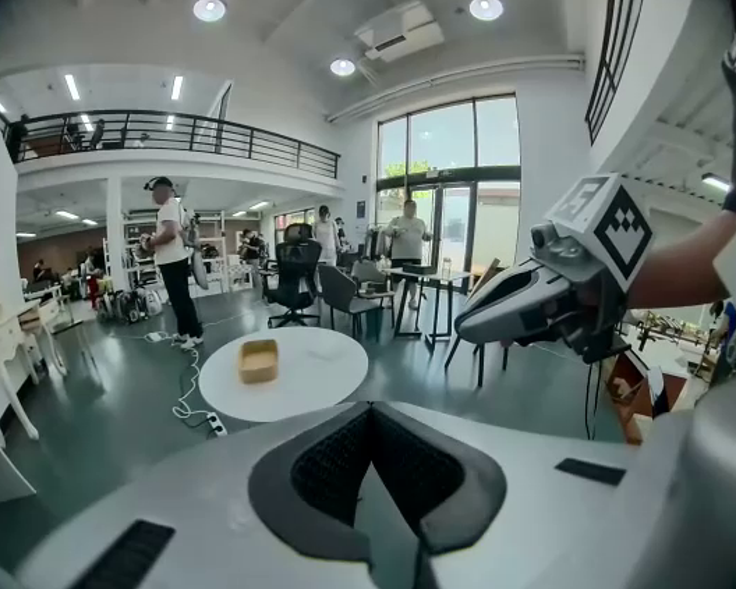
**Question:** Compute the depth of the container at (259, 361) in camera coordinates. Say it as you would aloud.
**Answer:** Fifty-seven centimetres

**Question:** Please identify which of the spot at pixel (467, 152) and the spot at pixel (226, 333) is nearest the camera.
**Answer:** The spot at pixel (226, 333)

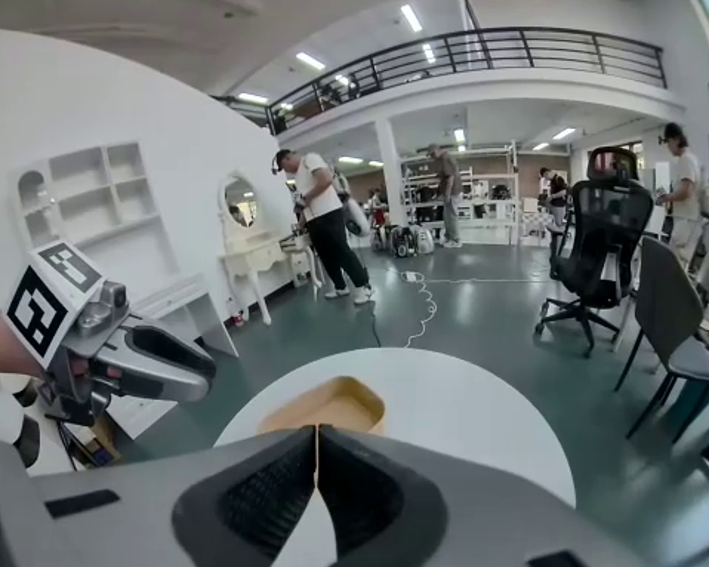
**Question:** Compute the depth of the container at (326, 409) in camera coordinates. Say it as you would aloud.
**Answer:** Thirty-one centimetres

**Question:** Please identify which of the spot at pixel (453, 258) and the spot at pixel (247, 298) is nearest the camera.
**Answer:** The spot at pixel (247, 298)

